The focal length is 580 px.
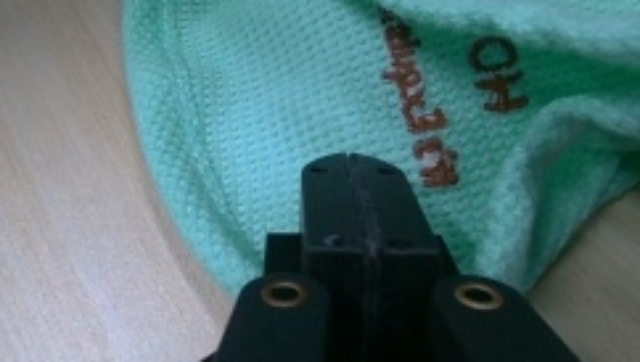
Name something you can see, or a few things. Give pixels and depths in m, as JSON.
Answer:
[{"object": "green cloth", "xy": [326, 11], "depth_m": 0.115}]

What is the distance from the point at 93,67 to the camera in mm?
147

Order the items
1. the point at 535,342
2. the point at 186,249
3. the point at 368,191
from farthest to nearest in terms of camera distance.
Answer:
the point at 186,249 > the point at 368,191 > the point at 535,342

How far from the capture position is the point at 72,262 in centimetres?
12.2

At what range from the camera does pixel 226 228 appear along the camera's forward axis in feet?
0.320

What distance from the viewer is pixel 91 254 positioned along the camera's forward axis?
0.122 m

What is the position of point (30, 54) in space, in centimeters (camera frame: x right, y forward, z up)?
(-7.9, 15.2, 3.5)

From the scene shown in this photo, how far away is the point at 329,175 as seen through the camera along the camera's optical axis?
92 mm

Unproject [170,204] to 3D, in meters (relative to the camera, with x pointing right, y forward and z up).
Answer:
(-0.028, 0.105, -0.004)

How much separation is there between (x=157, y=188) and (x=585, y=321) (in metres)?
0.083

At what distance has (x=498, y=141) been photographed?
98 mm

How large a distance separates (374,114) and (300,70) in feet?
0.061

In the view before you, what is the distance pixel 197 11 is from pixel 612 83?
0.087m

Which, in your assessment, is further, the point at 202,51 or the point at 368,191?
the point at 202,51

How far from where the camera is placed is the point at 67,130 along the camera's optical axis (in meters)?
0.138

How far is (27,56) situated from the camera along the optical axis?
151mm

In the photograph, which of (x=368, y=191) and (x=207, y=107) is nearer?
(x=368, y=191)
